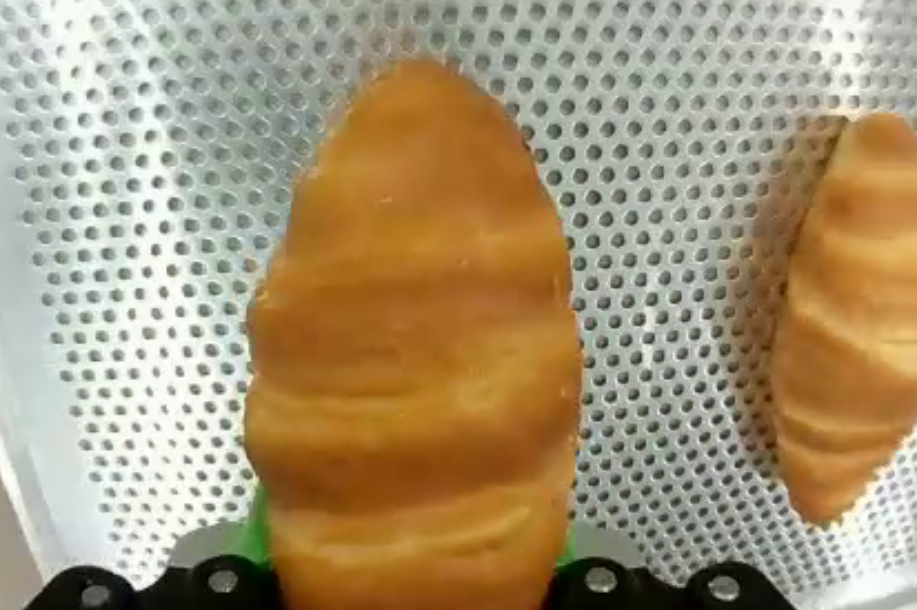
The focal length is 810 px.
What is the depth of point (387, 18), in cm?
22.1
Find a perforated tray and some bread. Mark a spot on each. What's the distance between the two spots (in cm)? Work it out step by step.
Perforated tray: pixel (127, 61), depth ≈ 22.1 cm
Bread: pixel (414, 336), depth ≈ 9.9 cm
Offset in the image plane ≈ 10.4 cm
Depth offset = 22.1 − 9.9 = 12.2 cm
Distance = √(offset in the image plane² + depth offset²) = √(10.4² + 12.2²) = 16.0 cm
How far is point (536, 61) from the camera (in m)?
0.23
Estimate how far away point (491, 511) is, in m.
0.10
